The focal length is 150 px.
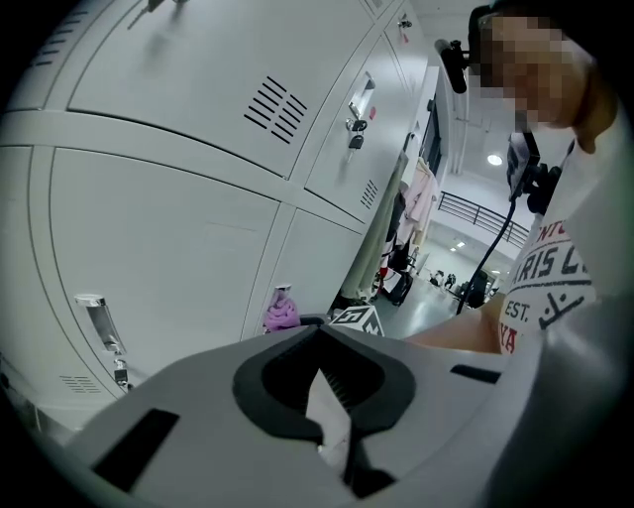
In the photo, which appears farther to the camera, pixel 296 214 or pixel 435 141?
pixel 435 141

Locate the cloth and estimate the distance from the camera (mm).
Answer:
[282,315], 274 mm

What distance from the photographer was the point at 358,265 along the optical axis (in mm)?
869

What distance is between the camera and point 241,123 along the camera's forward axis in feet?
0.38

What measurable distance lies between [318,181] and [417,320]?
7.843 feet

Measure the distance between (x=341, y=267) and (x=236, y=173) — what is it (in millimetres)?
347

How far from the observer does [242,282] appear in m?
0.21

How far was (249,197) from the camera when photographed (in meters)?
0.16

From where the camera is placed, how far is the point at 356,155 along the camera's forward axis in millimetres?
259

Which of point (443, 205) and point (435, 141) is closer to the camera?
point (435, 141)

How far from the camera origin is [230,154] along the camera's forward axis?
12.5 cm

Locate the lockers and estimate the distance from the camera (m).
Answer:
(342, 164), 0.245 m

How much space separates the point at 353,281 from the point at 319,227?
0.68m

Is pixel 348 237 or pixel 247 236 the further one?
pixel 348 237

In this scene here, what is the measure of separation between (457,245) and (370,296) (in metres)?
5.71

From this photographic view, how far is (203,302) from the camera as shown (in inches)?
6.81

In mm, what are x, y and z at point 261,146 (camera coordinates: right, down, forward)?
(-64, -122, 143)

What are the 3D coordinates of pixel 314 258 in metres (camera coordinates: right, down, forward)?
(-0.006, 0.010, 0.313)

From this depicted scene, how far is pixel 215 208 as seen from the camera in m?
0.14
